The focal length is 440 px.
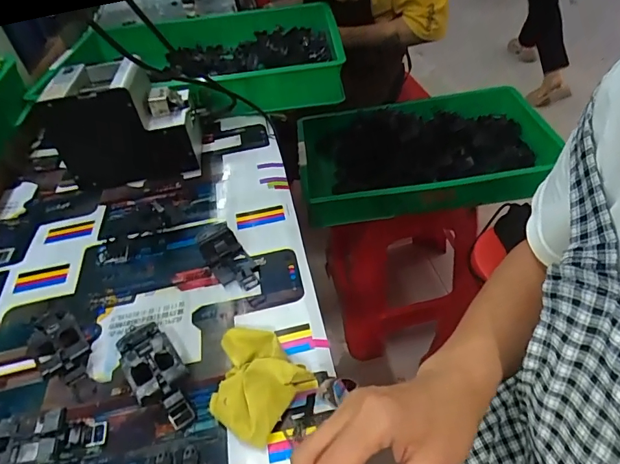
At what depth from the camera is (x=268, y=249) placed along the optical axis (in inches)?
20.85

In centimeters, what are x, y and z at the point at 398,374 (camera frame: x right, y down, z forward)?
(25.0, 40.2, 124.4)

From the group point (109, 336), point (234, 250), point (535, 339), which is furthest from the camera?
point (234, 250)

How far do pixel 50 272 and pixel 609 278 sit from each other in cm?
55.9

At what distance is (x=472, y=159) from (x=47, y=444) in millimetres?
898

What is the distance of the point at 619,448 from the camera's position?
0.226 meters

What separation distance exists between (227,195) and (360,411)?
0.407 m

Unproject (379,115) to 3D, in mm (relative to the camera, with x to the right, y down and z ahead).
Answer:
(158, -268, 1008)

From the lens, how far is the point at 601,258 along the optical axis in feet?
0.811

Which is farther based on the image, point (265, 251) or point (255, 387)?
point (265, 251)

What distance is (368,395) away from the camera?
0.263m

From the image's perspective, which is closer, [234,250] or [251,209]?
[234,250]

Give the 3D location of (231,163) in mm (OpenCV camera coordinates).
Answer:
(-121, -105, 675)

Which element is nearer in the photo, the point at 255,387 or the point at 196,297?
the point at 255,387

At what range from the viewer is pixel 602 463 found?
234 mm

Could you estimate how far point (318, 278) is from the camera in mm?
1527

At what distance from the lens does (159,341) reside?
413 mm

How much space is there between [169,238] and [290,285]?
18.5cm

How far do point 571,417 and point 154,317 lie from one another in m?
0.384

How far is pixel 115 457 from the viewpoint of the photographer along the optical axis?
36.5 cm

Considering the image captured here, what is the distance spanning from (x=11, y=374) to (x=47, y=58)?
83.0 centimetres

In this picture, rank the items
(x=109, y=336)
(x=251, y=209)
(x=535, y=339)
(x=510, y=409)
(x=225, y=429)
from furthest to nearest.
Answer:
(x=251, y=209)
(x=109, y=336)
(x=510, y=409)
(x=225, y=429)
(x=535, y=339)

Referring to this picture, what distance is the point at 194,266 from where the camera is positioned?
518 millimetres
